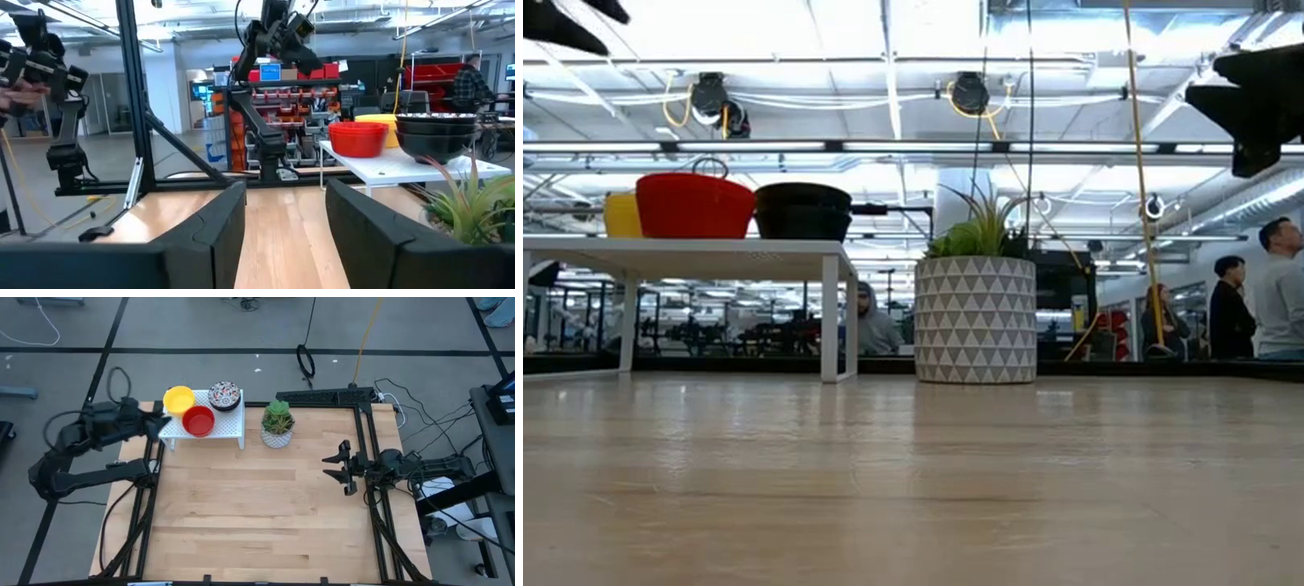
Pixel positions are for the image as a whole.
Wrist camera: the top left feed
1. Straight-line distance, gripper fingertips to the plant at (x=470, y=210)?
About 0.228 meters straight-line.
